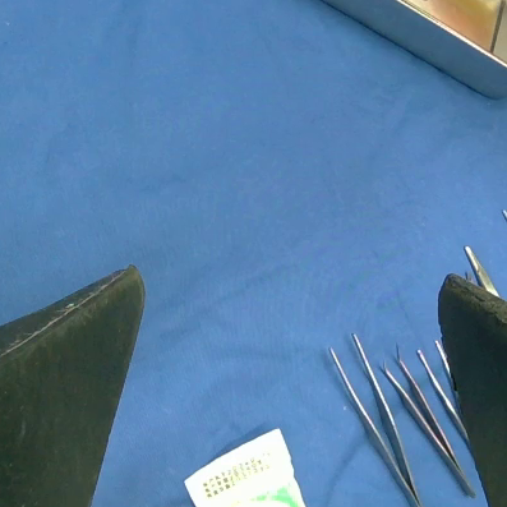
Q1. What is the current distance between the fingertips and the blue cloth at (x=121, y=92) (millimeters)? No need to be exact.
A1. 216 mm.

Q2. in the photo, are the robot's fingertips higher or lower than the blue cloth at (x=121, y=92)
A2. Lower.

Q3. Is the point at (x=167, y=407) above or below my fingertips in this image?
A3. Below.

